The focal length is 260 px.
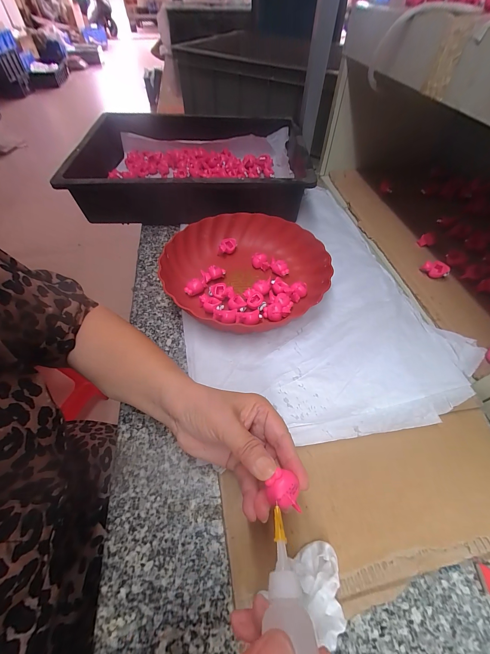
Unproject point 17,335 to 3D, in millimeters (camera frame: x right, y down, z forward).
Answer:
(-213, 8, 249)

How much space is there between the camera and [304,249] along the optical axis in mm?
437

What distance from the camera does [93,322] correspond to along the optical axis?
318 millimetres

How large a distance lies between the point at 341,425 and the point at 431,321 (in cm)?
22.2

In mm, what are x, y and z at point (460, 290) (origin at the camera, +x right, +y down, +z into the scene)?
(336, -57, 412)

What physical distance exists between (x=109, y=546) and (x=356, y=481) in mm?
236

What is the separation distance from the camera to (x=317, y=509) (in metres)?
0.246

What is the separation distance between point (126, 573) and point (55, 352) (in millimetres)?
226

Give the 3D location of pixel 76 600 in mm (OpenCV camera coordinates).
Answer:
(-178, 289, 280)

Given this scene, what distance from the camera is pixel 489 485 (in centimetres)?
25.9

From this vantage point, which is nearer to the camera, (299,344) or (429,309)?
(299,344)

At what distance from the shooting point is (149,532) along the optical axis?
24.3 cm

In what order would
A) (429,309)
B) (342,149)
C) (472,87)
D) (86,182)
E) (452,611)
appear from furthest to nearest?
1. (342,149)
2. (86,182)
3. (429,309)
4. (472,87)
5. (452,611)

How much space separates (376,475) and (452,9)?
0.523 meters

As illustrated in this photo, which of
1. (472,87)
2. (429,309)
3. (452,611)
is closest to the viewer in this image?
(452,611)

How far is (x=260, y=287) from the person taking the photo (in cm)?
39.5

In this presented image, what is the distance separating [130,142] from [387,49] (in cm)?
61.8

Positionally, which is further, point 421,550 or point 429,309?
point 429,309

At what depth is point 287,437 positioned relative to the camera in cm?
22.5

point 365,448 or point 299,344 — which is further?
point 299,344

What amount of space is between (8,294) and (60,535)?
22.2 centimetres

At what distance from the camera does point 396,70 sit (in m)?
0.368

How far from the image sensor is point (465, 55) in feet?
0.902
